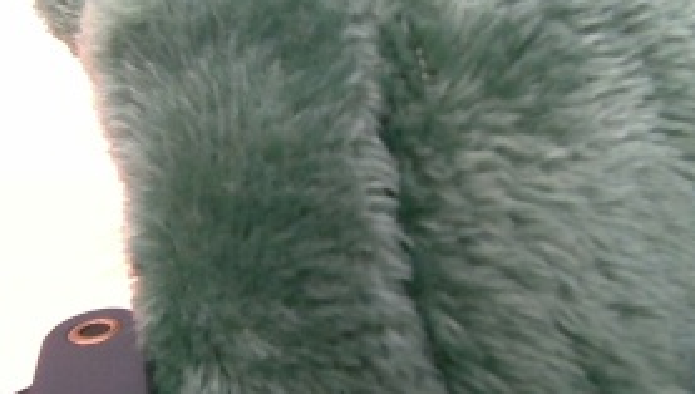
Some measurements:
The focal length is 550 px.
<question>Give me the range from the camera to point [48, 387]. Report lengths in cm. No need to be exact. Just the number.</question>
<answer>7</answer>
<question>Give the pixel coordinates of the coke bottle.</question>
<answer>coke bottle not found</answer>
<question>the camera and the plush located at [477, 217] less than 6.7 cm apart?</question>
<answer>yes</answer>
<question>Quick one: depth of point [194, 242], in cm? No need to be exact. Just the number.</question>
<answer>6</answer>
